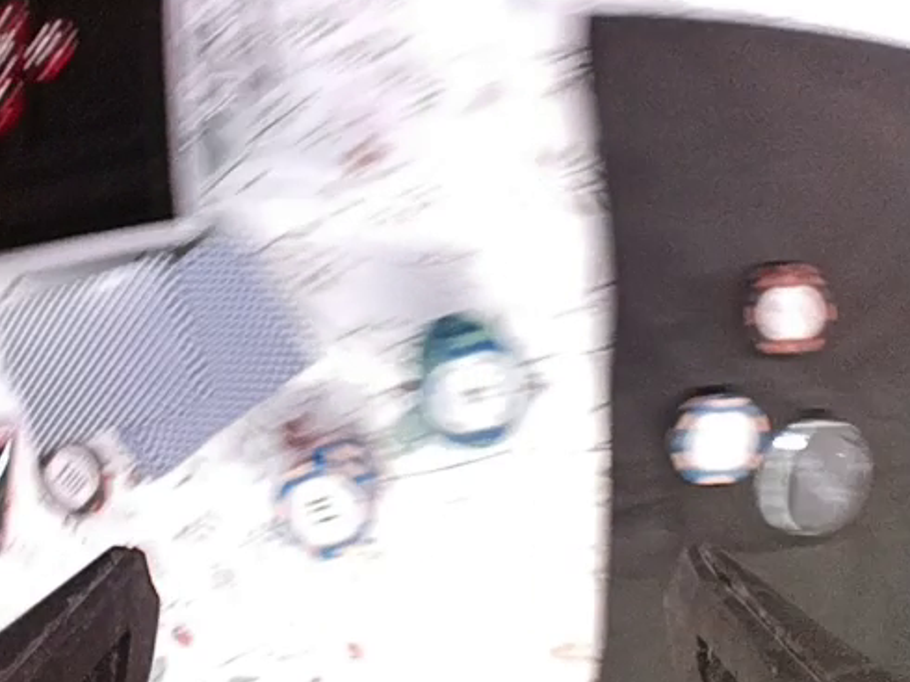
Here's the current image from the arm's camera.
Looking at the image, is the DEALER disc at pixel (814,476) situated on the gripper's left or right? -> right
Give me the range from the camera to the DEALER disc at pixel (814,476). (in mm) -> 260
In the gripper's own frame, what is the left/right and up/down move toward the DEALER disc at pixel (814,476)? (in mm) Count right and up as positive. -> [200, -118]
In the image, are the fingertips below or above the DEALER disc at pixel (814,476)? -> below
